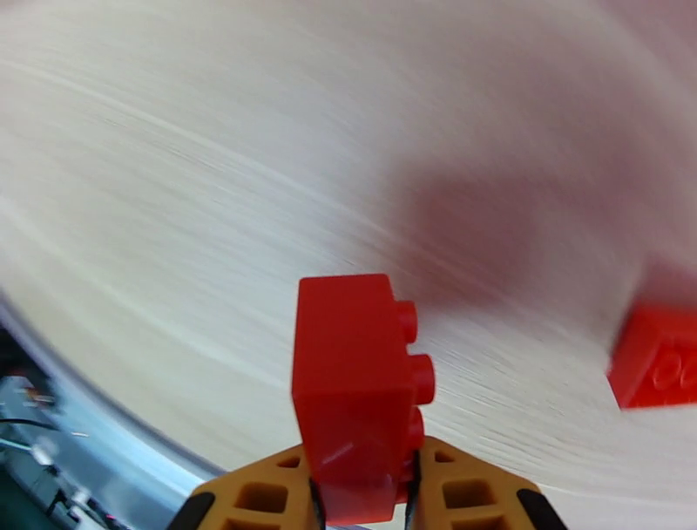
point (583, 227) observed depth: 9.3 centimeters
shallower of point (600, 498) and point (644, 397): Point (644, 397)
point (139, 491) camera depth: 28.7 centimeters
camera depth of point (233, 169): 10.5 centimeters
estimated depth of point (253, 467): 7.2 centimeters
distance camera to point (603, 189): 8.6 centimeters
